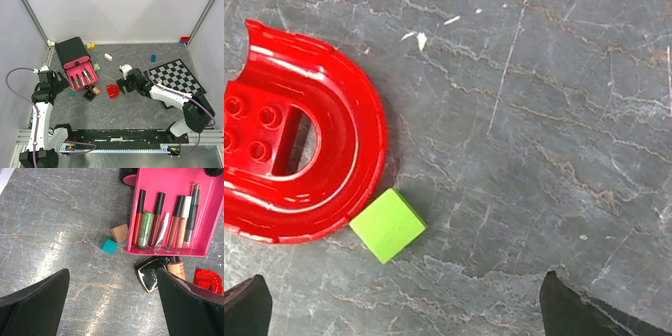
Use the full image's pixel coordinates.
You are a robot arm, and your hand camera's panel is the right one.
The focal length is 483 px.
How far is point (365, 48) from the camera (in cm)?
23.3
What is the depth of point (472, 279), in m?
0.236
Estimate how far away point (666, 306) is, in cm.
23.2
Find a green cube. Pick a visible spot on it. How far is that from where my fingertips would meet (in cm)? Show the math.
Where the fingertips would meet: at (404, 287), depth ≈ 15.0 cm
Green cube: at (388, 224), depth ≈ 21.2 cm
Forward = object depth - fingertip depth = 21.2 - 15.0 = 6.2 cm
Right of the fingertips ≈ -0.8 cm
Down from the fingertips ≈ -2.0 cm
Total distance = sqrt(forward^2 + right^2 + down^2) = sqrt(6.2^2 + (-0.8)^2 + (-2.0)^2) = 6.6 cm
